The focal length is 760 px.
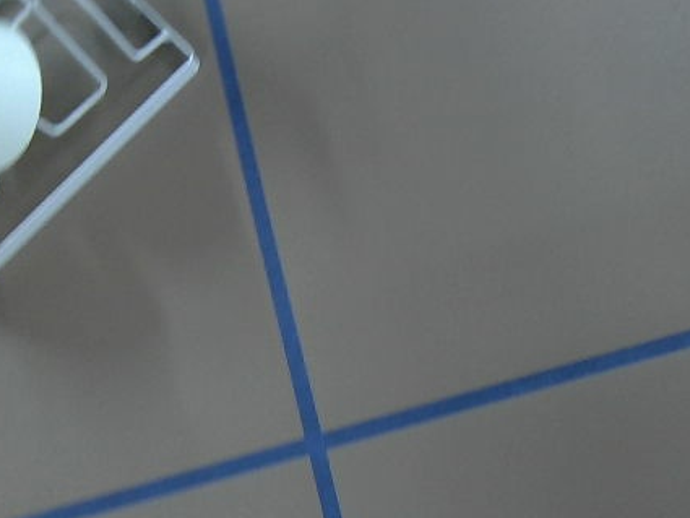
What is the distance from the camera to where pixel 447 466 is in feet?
1.36

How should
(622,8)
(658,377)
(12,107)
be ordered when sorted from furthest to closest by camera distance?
(622,8) → (658,377) → (12,107)

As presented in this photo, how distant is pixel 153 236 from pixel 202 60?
113 millimetres

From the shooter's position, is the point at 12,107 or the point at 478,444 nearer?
the point at 12,107

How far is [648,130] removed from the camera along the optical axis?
1.451 ft

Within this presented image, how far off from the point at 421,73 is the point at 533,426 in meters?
0.22

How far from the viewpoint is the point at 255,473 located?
1.388 ft

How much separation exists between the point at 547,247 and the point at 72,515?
30.8cm

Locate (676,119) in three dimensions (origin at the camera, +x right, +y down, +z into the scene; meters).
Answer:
(0.198, -0.084, 0.442)

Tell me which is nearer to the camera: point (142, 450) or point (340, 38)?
point (142, 450)

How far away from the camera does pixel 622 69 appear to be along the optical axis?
17.75 inches

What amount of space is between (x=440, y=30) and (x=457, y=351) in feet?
0.65

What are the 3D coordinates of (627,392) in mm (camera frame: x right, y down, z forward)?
(159, 75, 414)

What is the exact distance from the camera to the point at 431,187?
0.45 meters

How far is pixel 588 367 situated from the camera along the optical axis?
1.373 feet

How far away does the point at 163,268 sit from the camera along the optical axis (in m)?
0.45

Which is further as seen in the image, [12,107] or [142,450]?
[142,450]

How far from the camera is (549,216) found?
43.7cm

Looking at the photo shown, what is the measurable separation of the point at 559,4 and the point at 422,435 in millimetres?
275

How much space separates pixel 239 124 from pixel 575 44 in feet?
0.69

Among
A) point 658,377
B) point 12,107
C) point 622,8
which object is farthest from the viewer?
point 622,8

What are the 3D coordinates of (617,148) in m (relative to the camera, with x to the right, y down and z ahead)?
(0.162, -0.066, 0.442)

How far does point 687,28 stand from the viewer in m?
0.45
